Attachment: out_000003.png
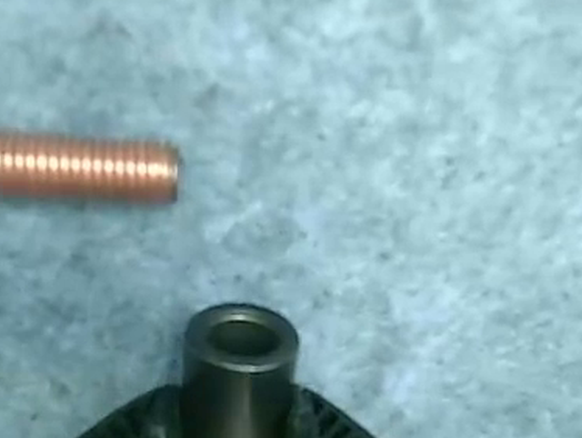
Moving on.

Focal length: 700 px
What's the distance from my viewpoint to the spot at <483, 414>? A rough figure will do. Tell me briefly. Its depth is about 13 centimetres.
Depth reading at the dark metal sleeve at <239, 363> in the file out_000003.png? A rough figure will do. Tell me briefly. Estimated at 10 centimetres.
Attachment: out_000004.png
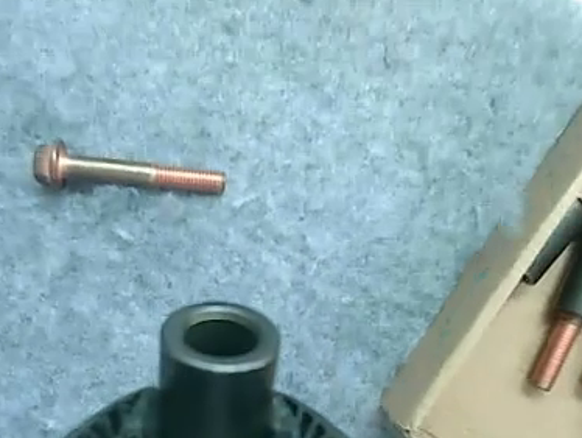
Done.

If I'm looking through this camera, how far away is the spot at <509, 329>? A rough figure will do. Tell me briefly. Roughly 29 centimetres.
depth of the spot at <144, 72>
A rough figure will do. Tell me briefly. Depth: 29 centimetres.
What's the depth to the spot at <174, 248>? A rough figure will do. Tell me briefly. It's 29 centimetres away.
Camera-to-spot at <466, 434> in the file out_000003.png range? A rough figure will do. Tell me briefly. Looks like 13 centimetres.
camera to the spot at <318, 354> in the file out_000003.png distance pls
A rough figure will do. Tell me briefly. About 12 centimetres from the camera.
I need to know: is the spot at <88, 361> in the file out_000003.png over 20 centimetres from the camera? No.
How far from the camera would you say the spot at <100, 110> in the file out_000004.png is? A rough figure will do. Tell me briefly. 29 centimetres.
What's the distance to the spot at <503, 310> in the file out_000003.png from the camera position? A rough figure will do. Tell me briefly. It's 12 centimetres away.
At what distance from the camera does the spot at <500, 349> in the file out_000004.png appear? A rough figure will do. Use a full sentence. The spot at <500, 349> in the file out_000004.png sits about 29 centimetres away.
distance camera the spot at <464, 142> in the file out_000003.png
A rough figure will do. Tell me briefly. It's about 11 centimetres away.
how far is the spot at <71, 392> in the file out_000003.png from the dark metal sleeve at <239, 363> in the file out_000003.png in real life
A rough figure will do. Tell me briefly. About 4 centimetres.
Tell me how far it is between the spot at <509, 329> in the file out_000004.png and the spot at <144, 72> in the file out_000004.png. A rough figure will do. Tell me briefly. About 18 centimetres, straight-line.
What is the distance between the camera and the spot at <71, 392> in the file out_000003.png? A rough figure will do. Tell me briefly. Roughly 12 centimetres.
